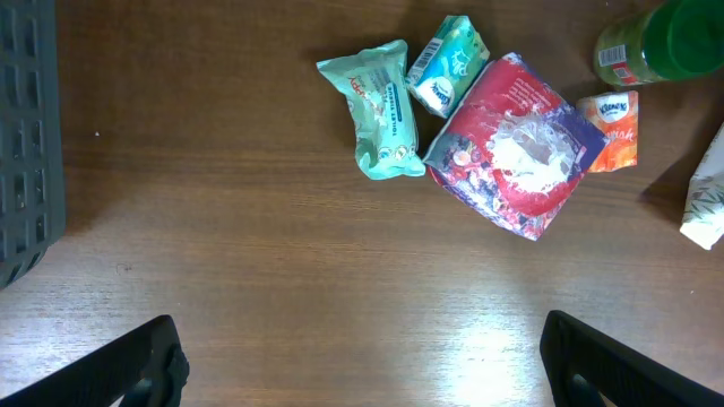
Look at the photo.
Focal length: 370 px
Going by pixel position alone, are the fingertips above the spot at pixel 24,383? Yes.
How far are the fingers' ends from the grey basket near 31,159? 12.5 inches.
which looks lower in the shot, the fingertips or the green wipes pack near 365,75 The fingertips.
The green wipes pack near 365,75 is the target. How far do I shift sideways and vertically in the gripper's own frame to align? 0.1 inches right; 1.3 inches up.
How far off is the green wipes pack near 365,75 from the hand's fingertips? 10.3 inches.
